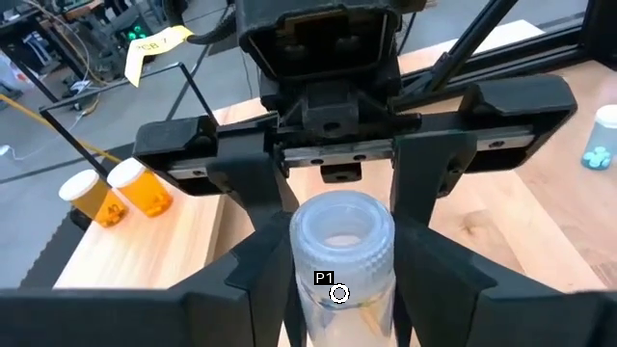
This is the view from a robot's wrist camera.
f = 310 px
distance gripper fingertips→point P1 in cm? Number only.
2.3

